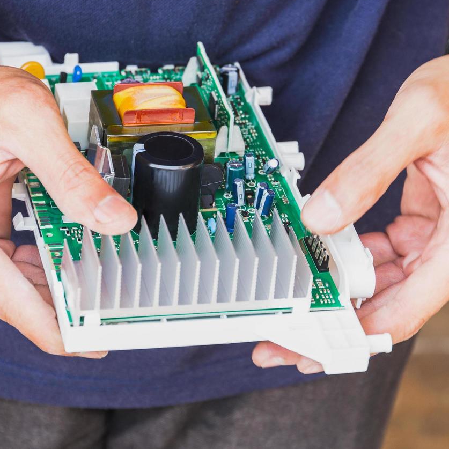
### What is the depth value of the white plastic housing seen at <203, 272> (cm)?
Close to 61.5 centimeters.

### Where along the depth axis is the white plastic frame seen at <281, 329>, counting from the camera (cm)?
Looks like 61.0 centimeters.

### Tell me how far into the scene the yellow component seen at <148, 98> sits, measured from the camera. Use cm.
Estimated at 67.2 centimeters.

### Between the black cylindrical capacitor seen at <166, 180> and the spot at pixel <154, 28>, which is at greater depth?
Looks like the spot at pixel <154, 28>.

